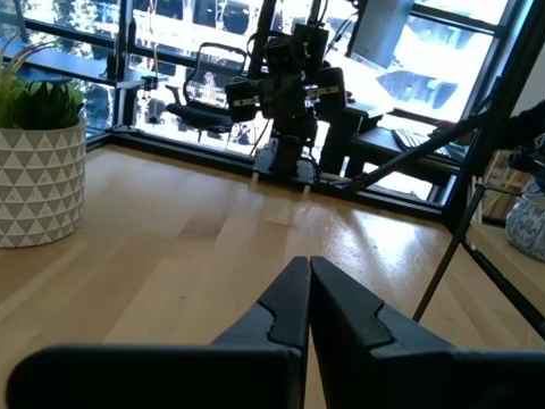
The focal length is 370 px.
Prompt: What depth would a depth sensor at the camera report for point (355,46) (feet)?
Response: Roughly 3.5 feet.

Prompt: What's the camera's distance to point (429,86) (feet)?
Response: Roughly 11.8 feet.

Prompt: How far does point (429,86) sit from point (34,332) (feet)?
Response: Roughly 12.9 feet.

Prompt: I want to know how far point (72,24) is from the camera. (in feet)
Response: Roughly 11.1 feet.

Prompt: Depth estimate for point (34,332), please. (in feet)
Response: Roughly 0.9 feet.

